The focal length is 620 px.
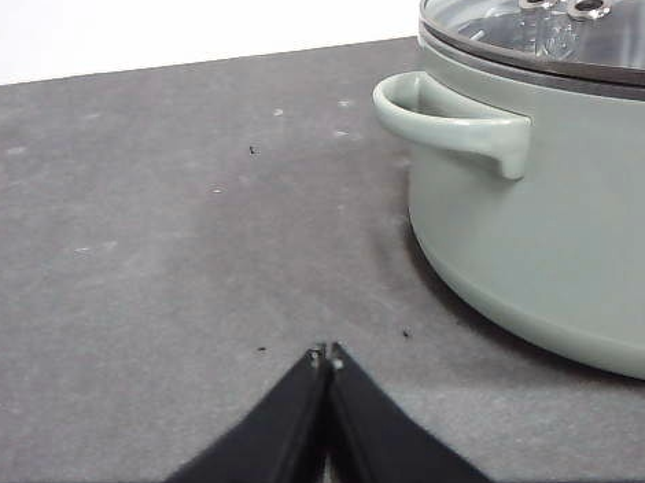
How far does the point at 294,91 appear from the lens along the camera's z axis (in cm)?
62.8

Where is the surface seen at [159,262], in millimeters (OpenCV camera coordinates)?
(-101, 13, 389)

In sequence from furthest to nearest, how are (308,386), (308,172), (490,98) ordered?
(308,172) > (490,98) > (308,386)

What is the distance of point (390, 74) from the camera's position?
64.1cm

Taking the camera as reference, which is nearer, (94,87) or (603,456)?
(603,456)

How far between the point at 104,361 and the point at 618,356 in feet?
0.782

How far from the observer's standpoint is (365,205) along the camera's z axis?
1.393ft

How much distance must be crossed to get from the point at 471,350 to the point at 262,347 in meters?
0.103

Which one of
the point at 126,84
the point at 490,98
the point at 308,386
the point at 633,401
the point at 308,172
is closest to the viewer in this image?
the point at 308,386

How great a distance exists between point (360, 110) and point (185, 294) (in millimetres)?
283

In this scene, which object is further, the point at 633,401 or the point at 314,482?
the point at 633,401

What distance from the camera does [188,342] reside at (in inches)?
12.75

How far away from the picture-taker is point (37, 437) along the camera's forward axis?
0.279 meters

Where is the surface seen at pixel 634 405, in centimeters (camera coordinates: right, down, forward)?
(13.2, 6.9, 26.4)

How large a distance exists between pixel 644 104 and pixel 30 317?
0.319 metres

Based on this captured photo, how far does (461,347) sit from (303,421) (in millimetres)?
219

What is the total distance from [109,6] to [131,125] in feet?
0.666

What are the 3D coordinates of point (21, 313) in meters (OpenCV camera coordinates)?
(-0.170, 0.041, 0.356)

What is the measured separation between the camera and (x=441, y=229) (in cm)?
29.7

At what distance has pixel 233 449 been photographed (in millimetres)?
87

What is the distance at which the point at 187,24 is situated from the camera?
0.729 metres

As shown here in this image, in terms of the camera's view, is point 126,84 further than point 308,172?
Yes

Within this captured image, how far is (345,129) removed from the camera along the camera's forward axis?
1.759 ft
